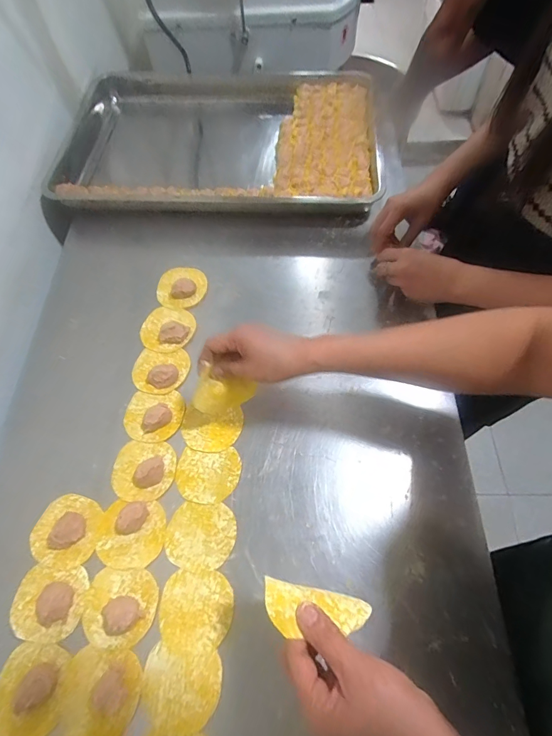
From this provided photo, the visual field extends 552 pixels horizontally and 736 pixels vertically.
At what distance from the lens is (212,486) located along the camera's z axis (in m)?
0.490

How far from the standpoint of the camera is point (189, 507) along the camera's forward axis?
1.573 feet

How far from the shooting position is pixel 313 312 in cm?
61.1

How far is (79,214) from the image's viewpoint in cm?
69.7

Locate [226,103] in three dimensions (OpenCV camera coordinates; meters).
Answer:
(-0.108, -0.583, 0.869)

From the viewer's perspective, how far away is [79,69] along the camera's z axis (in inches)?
36.75

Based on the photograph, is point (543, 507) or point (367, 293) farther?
point (543, 507)

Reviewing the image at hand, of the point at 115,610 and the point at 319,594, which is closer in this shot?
the point at 319,594

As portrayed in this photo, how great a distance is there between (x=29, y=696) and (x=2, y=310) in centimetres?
50.4

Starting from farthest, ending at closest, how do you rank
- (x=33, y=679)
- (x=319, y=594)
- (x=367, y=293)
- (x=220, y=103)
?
(x=220, y=103) > (x=367, y=293) > (x=33, y=679) > (x=319, y=594)

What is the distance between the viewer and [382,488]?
481 millimetres

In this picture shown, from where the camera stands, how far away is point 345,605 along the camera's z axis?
329mm

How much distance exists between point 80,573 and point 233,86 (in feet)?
3.171

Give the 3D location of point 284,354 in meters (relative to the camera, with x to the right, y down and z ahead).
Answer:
(0.009, -0.014, 0.417)

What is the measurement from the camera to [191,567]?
1.473 ft

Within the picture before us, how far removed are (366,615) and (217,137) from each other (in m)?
0.943

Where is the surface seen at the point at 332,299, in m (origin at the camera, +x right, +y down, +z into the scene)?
(0.088, -0.107, 0.617)

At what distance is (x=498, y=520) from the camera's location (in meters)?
1.257

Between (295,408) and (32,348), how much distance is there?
0.394 meters

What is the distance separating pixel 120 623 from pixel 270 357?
0.316 metres

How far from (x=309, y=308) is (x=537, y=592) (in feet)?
1.508

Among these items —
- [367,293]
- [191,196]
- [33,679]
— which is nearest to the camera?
[33,679]
